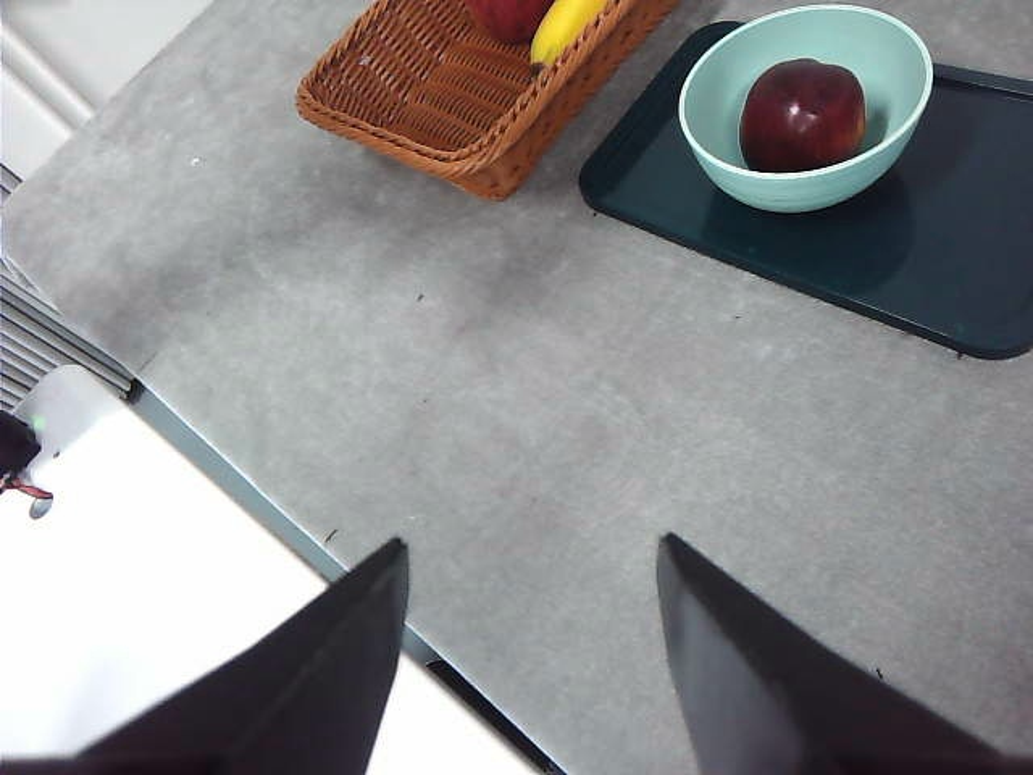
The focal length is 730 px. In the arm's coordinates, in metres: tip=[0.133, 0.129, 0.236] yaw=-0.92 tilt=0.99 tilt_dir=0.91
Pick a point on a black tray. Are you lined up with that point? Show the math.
Black tray: pixel (927, 254)
Where the gripper would land if lowered straight down: (720, 734)
Offset right in the image ≈ 0.130 m
Offset up in the image ≈ 0.212 m
Image right, in the arm's axes = (cos(yaw), sin(yaw)) = (cos(-0.92), sin(-0.92)) = (0.606, -0.796)
Image up, in the arm's axes = (-sin(yaw), cos(yaw)) = (0.796, 0.606)
Move = offset right × image right + offset up × image up = 0.130 × (0.606, -0.796) + 0.212 × (0.796, 0.606) = (0.248, 0.025) m
New position = tip + move = (0.133, 0.129) + (0.248, 0.025) = (0.381, 0.154) m
Distance to move = √(0.248² + 0.025²) = 0.249 m
Lined up (within 0.02 m)? 0.249 ≥ 0.02, so no
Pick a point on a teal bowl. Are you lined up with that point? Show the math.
Teal bowl: pixel (877, 47)
Where the gripper would land if lowered straight down: (720, 734)
Offset right in the image ≈ 0.129 m
Offset up in the image ≈ 0.314 m
Image right, in the arm's axes = (cos(yaw), sin(yaw)) = (cos(-0.92), sin(-0.92)) = (0.606, -0.796)
Image up, in the arm's axes = (-sin(yaw), cos(yaw)) = (0.796, 0.606)
Move = offset right × image right + offset up × image up = 0.129 × (0.606, -0.796) + 0.314 × (0.796, 0.606) = (0.328, 0.088) m
New position = tip + move = (0.133, 0.129) + (0.328, 0.088) = (0.461, 0.217) m
Distance to move = √(0.328² + 0.088²) = 0.340 m
Lined up (within 0.02 m)? 0.340 ≥ 0.02, so no
